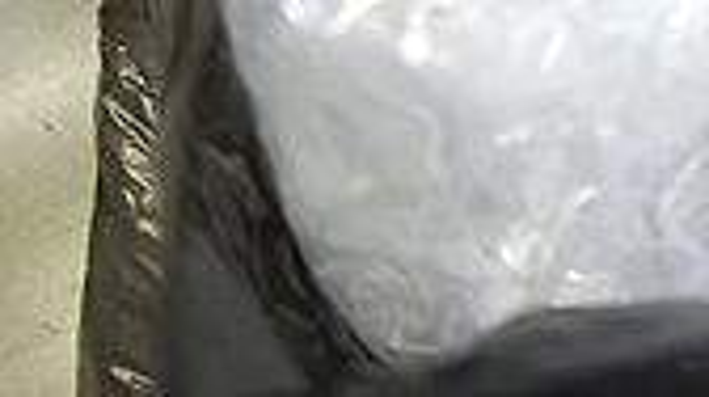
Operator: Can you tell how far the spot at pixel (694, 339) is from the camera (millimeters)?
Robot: 110 mm
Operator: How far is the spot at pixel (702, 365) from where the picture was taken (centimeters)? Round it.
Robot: 10 cm
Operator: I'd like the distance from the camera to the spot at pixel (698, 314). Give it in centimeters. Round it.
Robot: 13 cm
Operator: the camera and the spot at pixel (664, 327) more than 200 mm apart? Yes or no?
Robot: no
